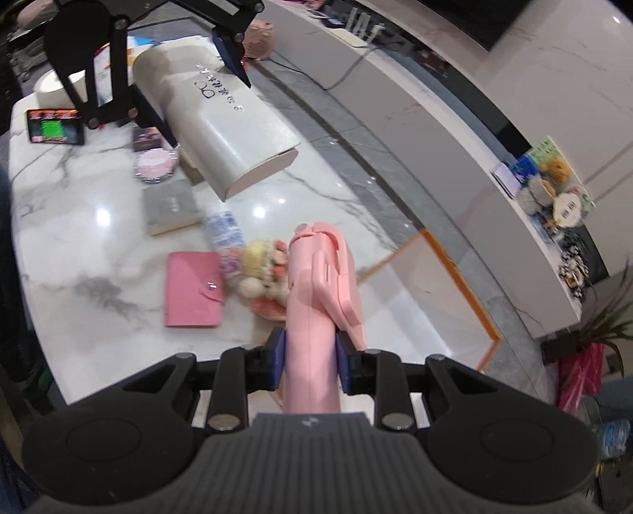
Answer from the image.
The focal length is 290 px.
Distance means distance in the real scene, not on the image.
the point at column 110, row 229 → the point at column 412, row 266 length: 47.5 centimetres.
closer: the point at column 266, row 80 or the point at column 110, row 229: The point at column 110, row 229.
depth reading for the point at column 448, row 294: 42.6 centimetres.
